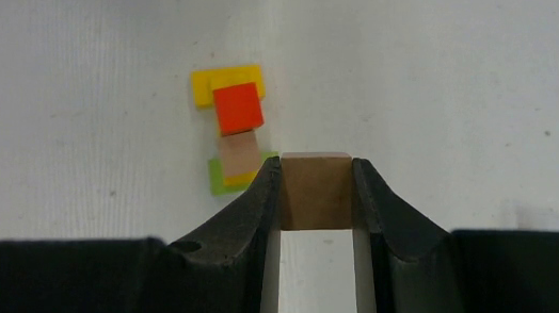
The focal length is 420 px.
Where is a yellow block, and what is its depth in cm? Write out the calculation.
Pixel: (208, 80)
Opposite edges: (192, 90), (263, 80)
Apparent size = sqrt((263 - 192)**2 + (90 - 80)**2) = 72 px
Physical size ~ 5.1 cm
Distance = focal length * physical size / apparent size = 420 * 5.1 / 72 = 29.8 cm
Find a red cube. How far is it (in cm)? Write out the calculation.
Pixel: (237, 103)
Opposite edges: (233, 86), (243, 131)
Apparent size = sqrt((243 - 233)**2 + (131 - 86)**2) = 46 px
Physical size ~ 2.6 cm
Distance = focal length * physical size / apparent size = 420 * 2.6 / 46 = 23.7 cm
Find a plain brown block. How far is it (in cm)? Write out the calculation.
Pixel: (318, 183)
Opposite edges: (317, 153), (317, 229)
Apparent size = 229 - 153 = 76 px
Physical size ~ 2.5 cm
Distance = focal length * physical size / apparent size = 420 * 2.5 / 76 = 13.8 cm
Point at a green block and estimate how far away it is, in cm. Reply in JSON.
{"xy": [218, 188], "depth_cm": 28.4}
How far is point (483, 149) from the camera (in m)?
0.364
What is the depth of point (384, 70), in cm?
35.2
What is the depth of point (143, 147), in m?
0.297
